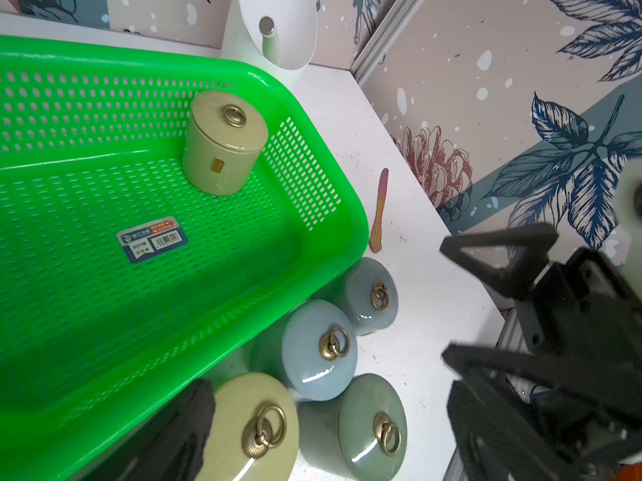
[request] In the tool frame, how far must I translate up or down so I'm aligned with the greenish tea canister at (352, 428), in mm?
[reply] down: 151 mm
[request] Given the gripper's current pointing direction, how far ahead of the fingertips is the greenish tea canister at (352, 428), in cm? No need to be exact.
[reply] about 7 cm
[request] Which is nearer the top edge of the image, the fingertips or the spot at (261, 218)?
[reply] the spot at (261, 218)
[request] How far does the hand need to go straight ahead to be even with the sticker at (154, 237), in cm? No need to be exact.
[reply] about 19 cm
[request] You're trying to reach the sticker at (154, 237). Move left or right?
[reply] left
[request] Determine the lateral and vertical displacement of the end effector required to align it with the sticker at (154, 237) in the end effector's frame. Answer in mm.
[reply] left: 186 mm / down: 42 mm
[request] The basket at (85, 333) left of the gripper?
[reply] yep
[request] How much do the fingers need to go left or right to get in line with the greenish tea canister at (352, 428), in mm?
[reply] right: 16 mm
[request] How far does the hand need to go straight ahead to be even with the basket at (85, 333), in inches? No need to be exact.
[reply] about 4 in
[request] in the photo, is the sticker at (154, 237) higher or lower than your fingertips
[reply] higher
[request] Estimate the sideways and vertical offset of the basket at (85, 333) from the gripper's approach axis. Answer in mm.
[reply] left: 204 mm / down: 80 mm
